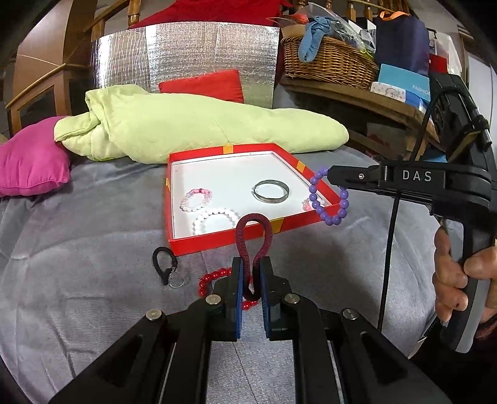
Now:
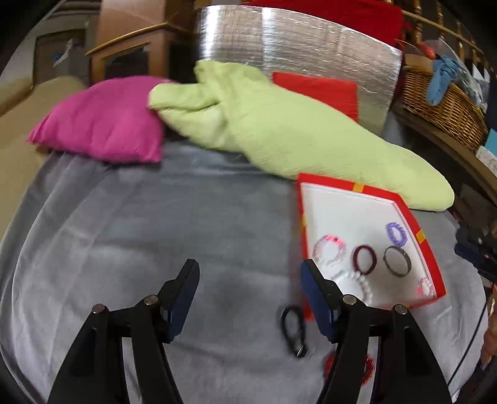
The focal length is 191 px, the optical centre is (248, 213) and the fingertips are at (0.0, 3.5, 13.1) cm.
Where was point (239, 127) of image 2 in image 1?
[114, 134]
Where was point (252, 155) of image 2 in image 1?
[130, 153]
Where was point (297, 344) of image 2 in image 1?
[171, 276]
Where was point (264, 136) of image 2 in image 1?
[134, 134]
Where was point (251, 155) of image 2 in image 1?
[129, 154]
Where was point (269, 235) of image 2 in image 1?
[145, 204]
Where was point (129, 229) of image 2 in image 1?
[51, 236]
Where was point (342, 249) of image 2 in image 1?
[207, 196]
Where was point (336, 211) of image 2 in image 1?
[205, 172]
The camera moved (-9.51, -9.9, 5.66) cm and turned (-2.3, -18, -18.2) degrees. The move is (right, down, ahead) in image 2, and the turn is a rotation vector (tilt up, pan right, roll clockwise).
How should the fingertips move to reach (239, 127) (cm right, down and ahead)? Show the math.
Same point in image 1: (114, 134)
Lens distortion: too large to triangulate
Estimated depth ≈ 31.0 cm
Right of the camera ≈ -1.5 cm
Down from the camera ≈ -15.0 cm
From the fingertips = (right, down, depth) - fingertips = (-1.5, -15.0, 31.0) - (0.0, 3.5, 13.1) = (-1.5, -18.5, 17.9) cm
Is that point where the fingertips would close? no
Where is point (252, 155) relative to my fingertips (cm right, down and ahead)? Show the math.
Same point in image 1: (130, 153)
Lens distortion: too large to triangulate
Estimated depth ≈ 34.2 cm
Right of the camera ≈ 0.9 cm
Down from the camera ≈ -10.7 cm
From the fingertips = (right, down, depth) - fingertips = (0.9, -10.7, 34.2) - (0.0, 3.5, 13.1) = (0.9, -14.2, 21.1) cm
Is that point where the fingertips would close? no
